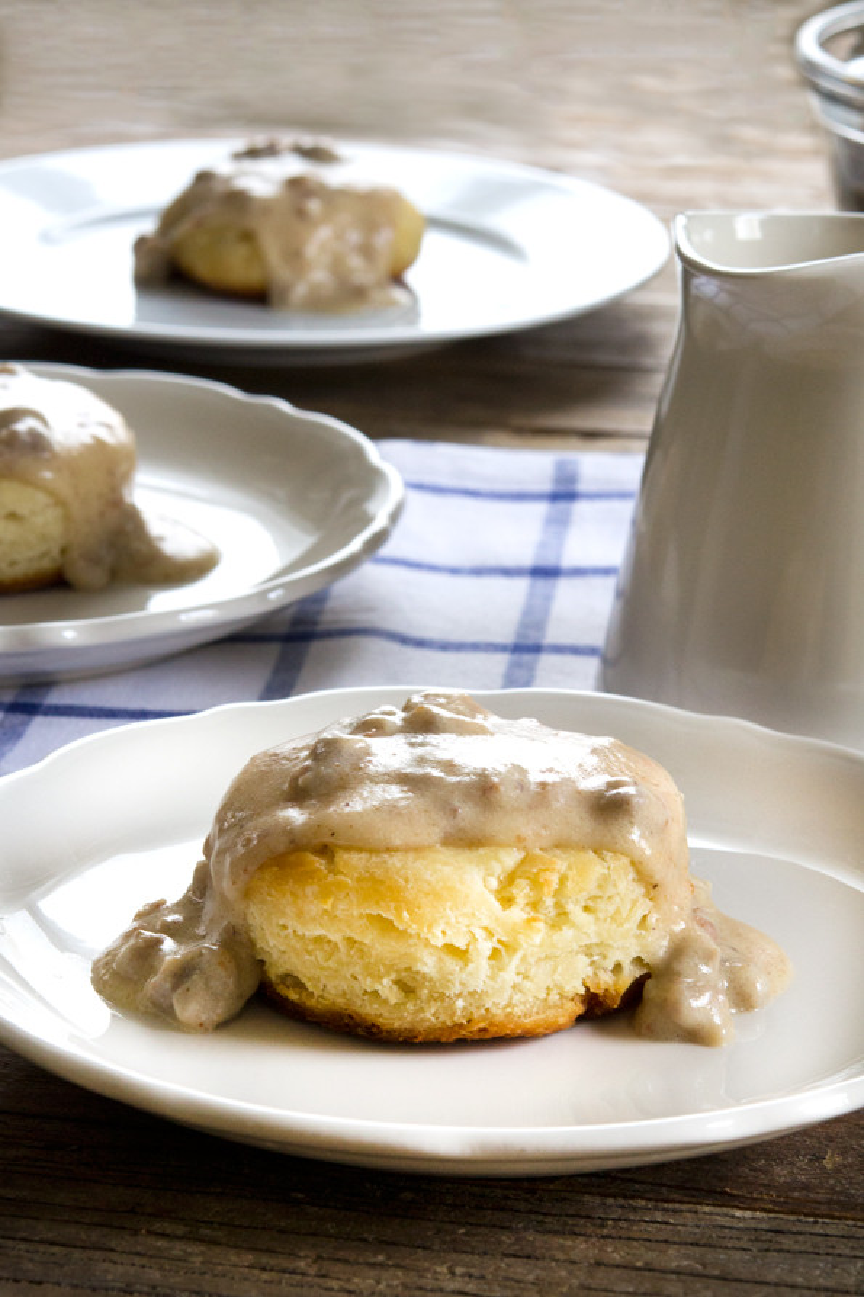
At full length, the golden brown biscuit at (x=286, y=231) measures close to 7.5 centimeters.
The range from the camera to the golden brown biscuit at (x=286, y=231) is 68.9 centimeters.
